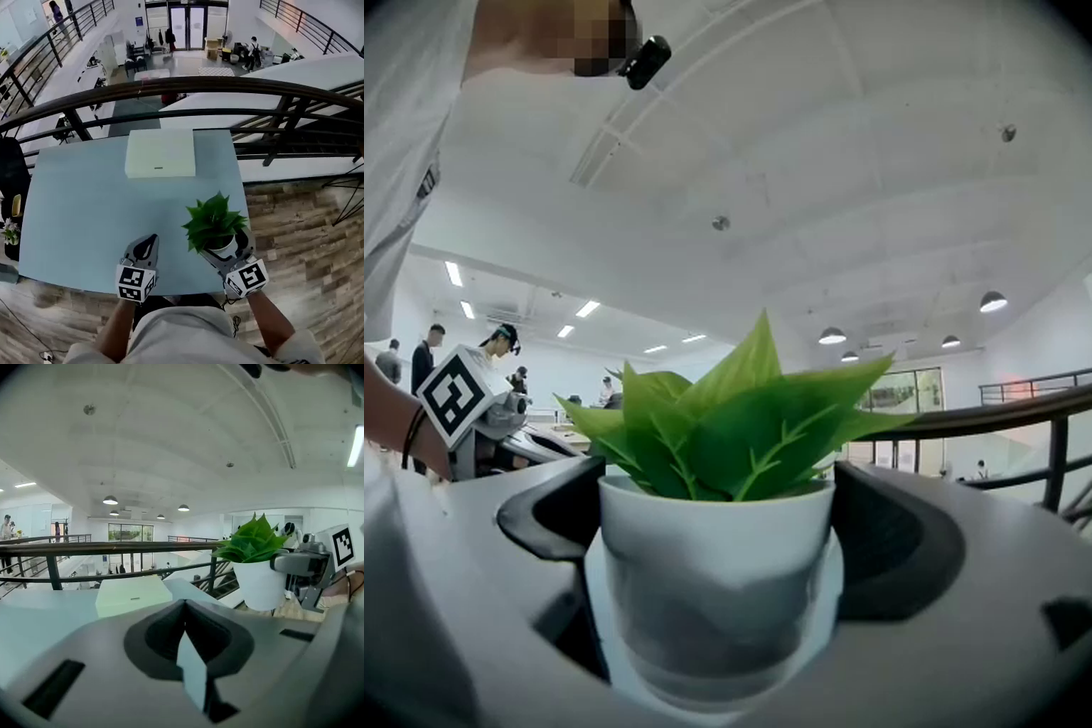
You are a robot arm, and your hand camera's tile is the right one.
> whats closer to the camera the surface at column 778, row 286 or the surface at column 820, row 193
the surface at column 820, row 193
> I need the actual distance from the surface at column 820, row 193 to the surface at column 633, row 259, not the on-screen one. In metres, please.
approximately 2.58m
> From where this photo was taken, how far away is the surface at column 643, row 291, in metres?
approximately 2.51m
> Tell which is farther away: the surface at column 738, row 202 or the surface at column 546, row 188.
the surface at column 738, row 202
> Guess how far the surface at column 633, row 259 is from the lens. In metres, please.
approximately 2.36m
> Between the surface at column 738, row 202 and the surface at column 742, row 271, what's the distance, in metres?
approximately 1.71m
